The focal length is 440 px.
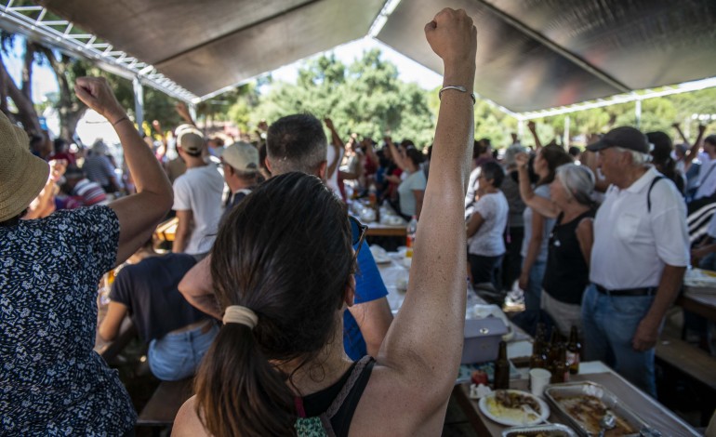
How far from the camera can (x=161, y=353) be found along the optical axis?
9.36 ft

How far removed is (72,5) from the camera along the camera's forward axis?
4863 millimetres

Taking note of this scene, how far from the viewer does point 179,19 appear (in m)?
6.29

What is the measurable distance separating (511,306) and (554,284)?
2.03m

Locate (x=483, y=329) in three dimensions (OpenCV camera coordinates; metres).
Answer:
(0.62, 0.55, 2.20)

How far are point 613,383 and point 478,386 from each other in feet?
2.31

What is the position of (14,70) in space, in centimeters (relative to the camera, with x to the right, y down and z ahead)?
(-1100, -475, 1415)

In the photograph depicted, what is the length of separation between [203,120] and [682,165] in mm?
30806

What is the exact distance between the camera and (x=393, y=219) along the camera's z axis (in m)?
6.18

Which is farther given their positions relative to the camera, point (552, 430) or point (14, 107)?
point (14, 107)

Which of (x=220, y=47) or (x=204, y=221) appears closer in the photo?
(x=204, y=221)

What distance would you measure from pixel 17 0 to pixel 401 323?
6861 millimetres

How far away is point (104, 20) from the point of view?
550 centimetres

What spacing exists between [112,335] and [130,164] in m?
1.77

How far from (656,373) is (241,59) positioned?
9.51 meters

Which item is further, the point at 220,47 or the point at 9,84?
the point at 9,84

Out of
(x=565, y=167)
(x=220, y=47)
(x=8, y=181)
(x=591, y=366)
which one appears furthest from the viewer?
(x=220, y=47)

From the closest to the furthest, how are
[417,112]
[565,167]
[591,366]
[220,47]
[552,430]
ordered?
[552,430] < [591,366] < [565,167] < [220,47] < [417,112]

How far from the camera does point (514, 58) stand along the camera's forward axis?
9250mm

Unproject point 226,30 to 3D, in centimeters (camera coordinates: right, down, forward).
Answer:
(-226, -323, 758)

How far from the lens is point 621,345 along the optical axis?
9.14 ft

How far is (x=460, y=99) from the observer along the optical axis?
85cm

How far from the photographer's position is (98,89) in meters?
1.35
